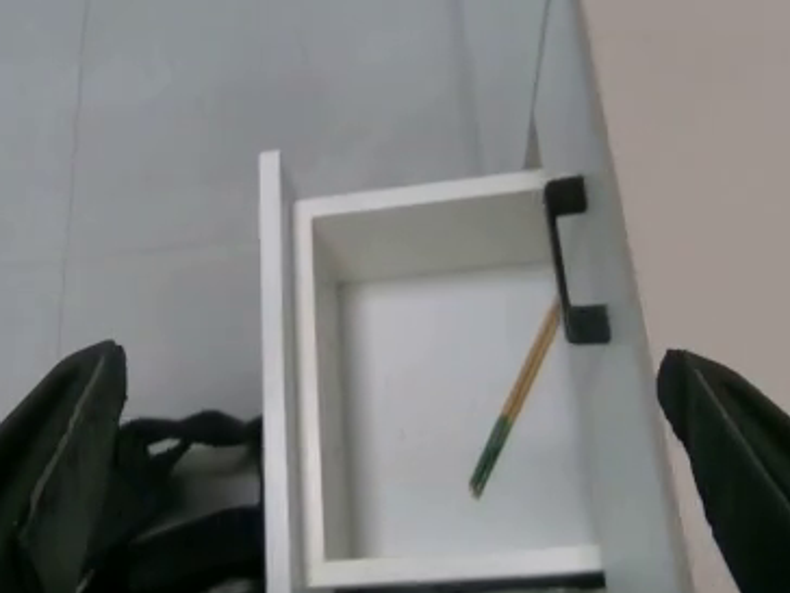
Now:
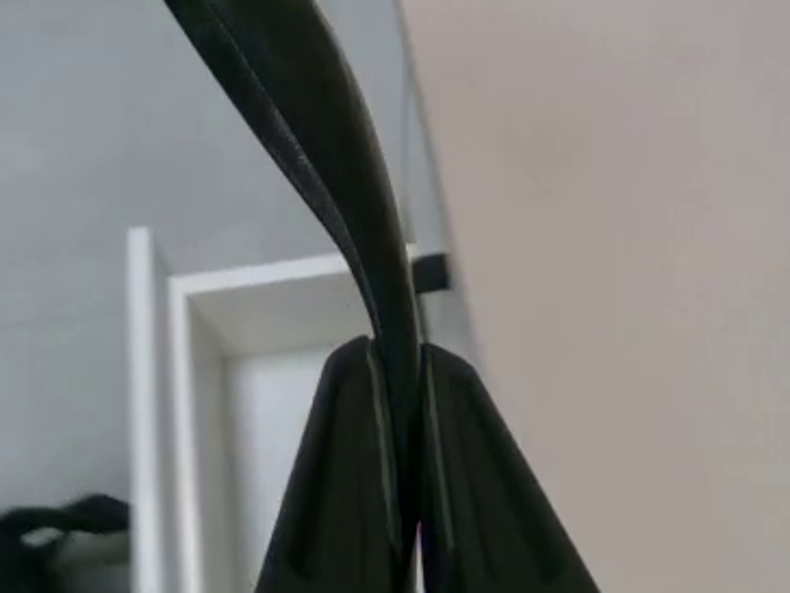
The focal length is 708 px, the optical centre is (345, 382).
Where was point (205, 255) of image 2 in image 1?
[315, 186]
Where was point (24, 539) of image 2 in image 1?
[149, 449]
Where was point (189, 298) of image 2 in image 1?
[315, 221]
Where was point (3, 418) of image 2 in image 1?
[122, 339]
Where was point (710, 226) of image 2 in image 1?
out of view
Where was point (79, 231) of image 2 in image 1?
[194, 161]
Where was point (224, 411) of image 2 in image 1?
[340, 335]
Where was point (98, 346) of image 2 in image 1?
[211, 273]
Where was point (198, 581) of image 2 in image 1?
[318, 489]
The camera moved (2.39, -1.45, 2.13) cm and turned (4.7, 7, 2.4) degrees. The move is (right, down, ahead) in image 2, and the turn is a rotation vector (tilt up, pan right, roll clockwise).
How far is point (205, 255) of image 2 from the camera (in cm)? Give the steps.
In image 1: (315, 186)
Lens distortion: small
Without the rotation = (315, 186) rotated by (-4.7, -7, -2.4) degrees = (222, 248)
Disparity in x = 222 − 205 = 17 px
Pixels from centre = 222 − 345 = -123 px
Depth = (focal length × move right − pixels from centre × move ahead) ÷ disparity = (708 × 2.39 − (-123) × 2.13) ÷ 17 = (1692.12 − (-261.99)) ÷ 17 = 1954.11 ÷ 17 = 114.9 cm
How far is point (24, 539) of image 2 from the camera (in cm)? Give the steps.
In image 1: (149, 449)
Lens distortion: small
Without the rotation = (149, 449) rotated by (-4.7, -7, -2.4) degrees = (54, 523)
Disparity in x = 54 − 24 = 30 px
Pixels from centre = 54 − 345 = -291 px
Depth = (focal length × move right − pixels from centre × move ahead) ÷ disparity = (708 × 2.39 − (-291) × 2.13) ÷ 30 = (1692.12 − (-619.83)) ÷ 30 = 2311.95 ÷ 30 = 77.1 cm
